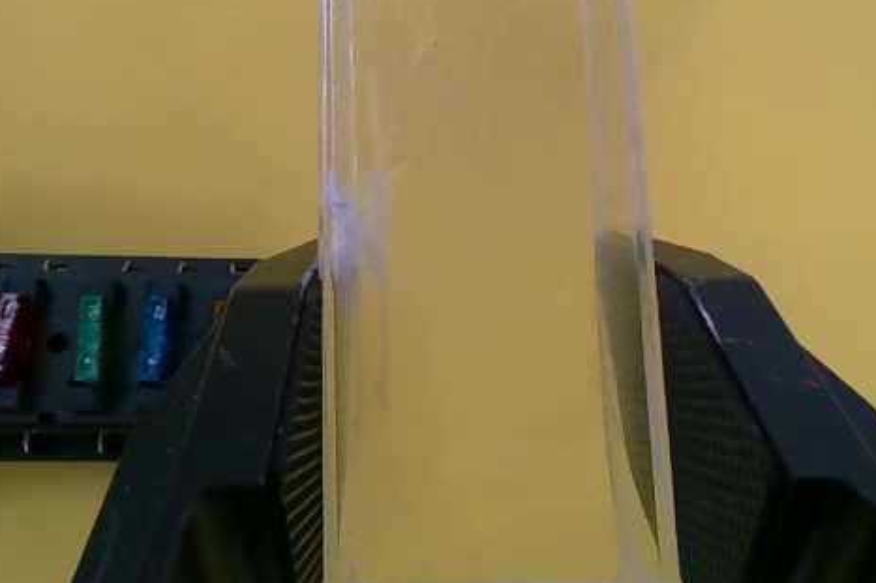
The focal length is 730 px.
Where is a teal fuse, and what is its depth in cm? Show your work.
Pixel: (89, 368)
Endpoints: (87, 384), (93, 296)
Size in the image = √((93 − 87)² + (384 − 296)²) = 88 px
Physical size ≈ 2.0 cm
Distance = focal length × physical size / size in the image = 730 × 2.0 / 88 = 16.6 cm
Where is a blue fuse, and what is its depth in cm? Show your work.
Pixel: (158, 308)
Endpoints: (151, 382), (161, 297)
Size in the image = √((161 − 151)² + (382 − 297)²) = 86 px
Physical size ≈ 2.0 cm
Distance = focal length × physical size / size in the image = 730 × 2.0 / 86 = 17.0 cm
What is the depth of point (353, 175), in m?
0.095
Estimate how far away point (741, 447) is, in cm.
6.2
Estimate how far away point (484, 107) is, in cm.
9.5
